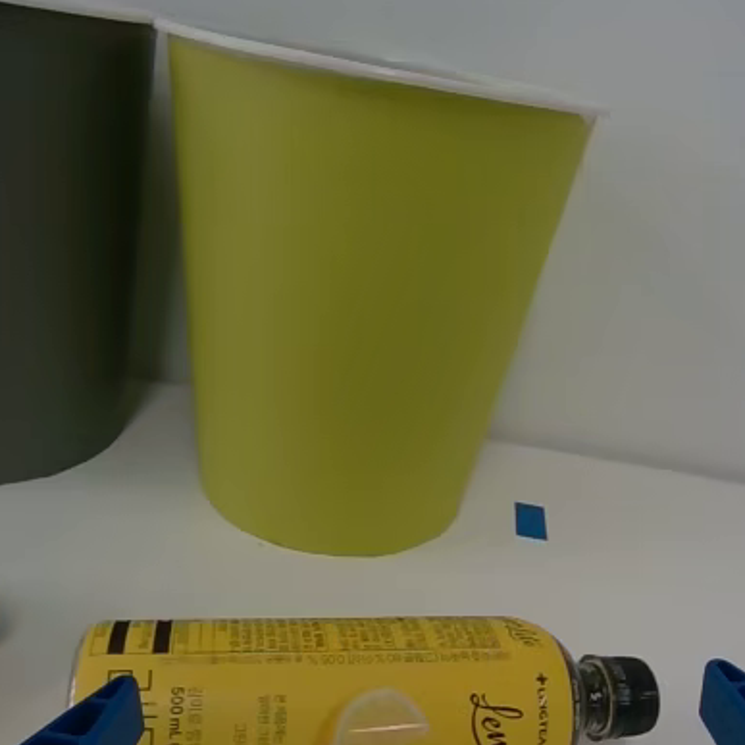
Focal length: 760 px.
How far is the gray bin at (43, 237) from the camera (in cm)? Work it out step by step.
Physical size ≈ 22.9 cm
Edge pixels: (58, 6), (58, 470)
Size in pixels = 470 − 6 = 464 px
Distance from the camera = focal length × physical size ÷ size in pixels = 760 × 22.9 ÷ 464 = 37.5 cm
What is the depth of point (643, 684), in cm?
29.1
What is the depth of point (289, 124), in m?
0.28
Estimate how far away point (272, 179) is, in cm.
29.6
